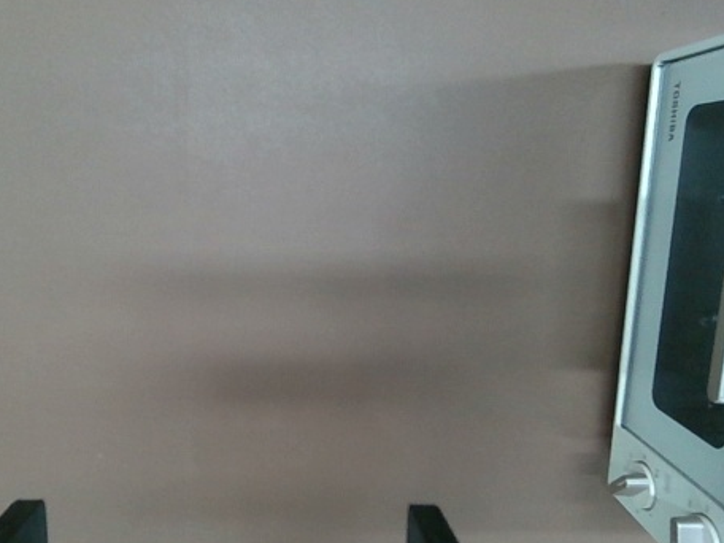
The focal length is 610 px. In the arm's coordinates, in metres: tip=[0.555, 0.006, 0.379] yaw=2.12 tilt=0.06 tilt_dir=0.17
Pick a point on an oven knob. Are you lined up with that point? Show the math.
Oven knob: at (694, 540)
Going straight down, the gripper lands at: (278, 273)
Gap right in the image ≈ 0.275 m
Gap up in the image ≈ -0.159 m
Image right, in the arm's axes = (cos(yaw), sin(yaw)) = (cos(2.12), sin(2.12)) = (-0.522, 0.853)
Image up, in the arm's axes = (-sin(yaw), cos(yaw)) = (-0.853, -0.522)
Move = gap right × image right + gap up × image up = 0.275 × (-0.522, 0.853) + (-0.159) × (-0.853, -0.522) = (-0.008, 0.318) m
New position = tip + move = (0.555, 0.006) + (-0.008, 0.318) = (0.547, 0.324) m
Distance to move = √((-0.008)² + 0.318²) = 0.318 m
Lined up (within 0.02 m)? 0.318 ≥ 0.02, so no
